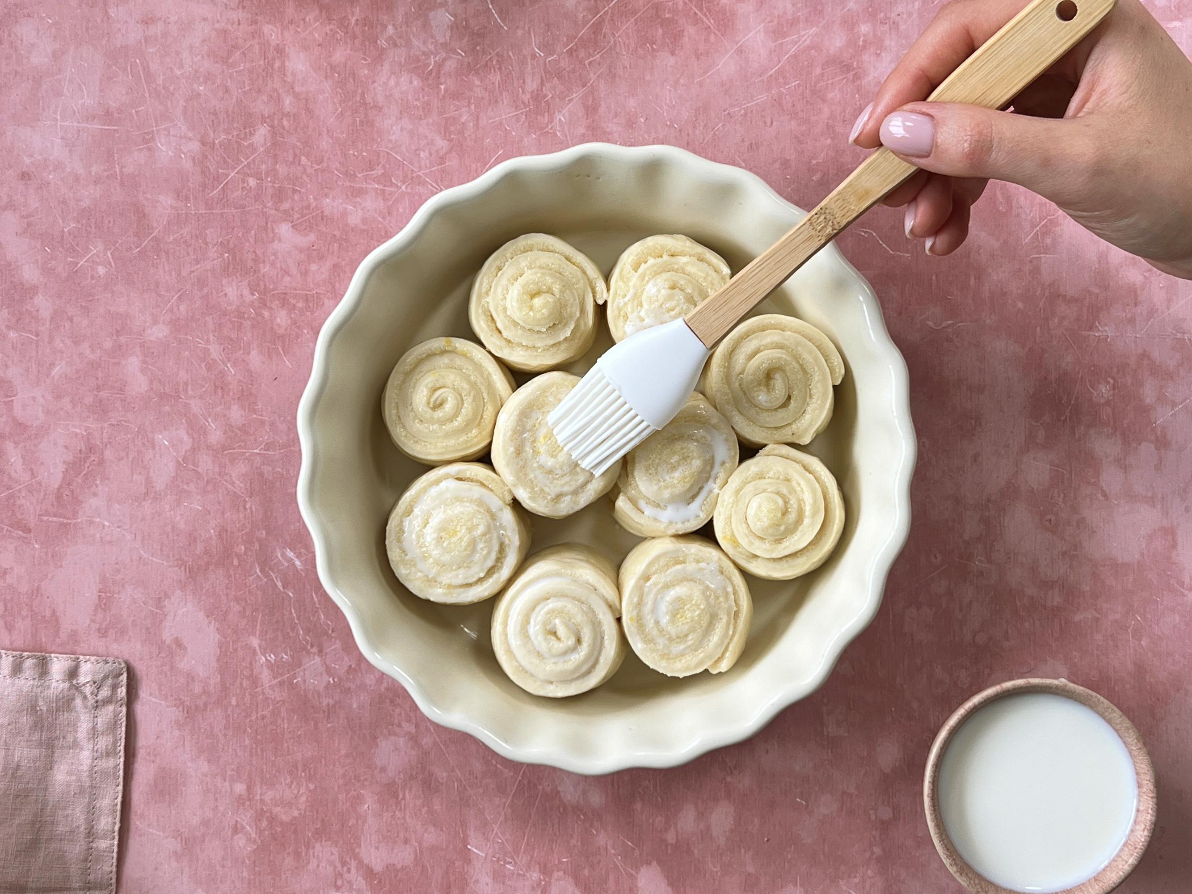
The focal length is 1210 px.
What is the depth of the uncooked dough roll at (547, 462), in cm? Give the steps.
Endpoints: (520, 387), (580, 510)
Actual size: about 6.0 cm
Size in pixels = sqrt((580 - 520)^2 + (510 - 387)^2) = 137 px
Distance = focal length * actual size / size in pixels = 1210 * 6.0 / 137 = 53.0 cm
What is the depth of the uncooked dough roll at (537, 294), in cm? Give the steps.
Endpoints: (537, 233), (537, 372)
Actual size: about 6.2 cm
Size in pixels = 372 - 233 = 139 px
Distance = focal length * actual size / size in pixels = 1210 * 6.2 / 139 = 54.0 cm
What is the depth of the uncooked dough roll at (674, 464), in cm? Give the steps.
Endpoints: (621, 526), (729, 425)
Actual size: about 6.6 cm
Size in pixels = sqrt((729 - 621)^2 + (526 - 425)^2) = 148 px
Distance = focal length * actual size / size in pixels = 1210 * 6.6 / 148 = 54.0 cm
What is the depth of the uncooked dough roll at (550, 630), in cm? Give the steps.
Endpoints: (558, 545), (558, 697)
Actual size: about 6.8 cm
Size in pixels = 697 - 545 = 152 px
Distance = focal length * actual size / size in pixels = 1210 * 6.8 / 152 = 54.1 cm
